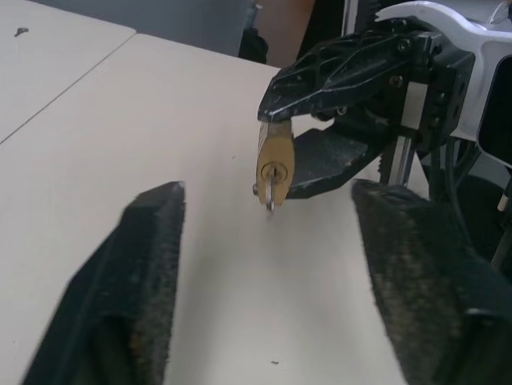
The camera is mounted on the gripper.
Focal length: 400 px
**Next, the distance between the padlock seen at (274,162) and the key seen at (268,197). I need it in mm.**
About 11 mm

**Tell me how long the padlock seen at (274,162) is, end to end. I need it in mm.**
About 26 mm

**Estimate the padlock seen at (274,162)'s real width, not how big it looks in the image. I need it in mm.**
About 10 mm

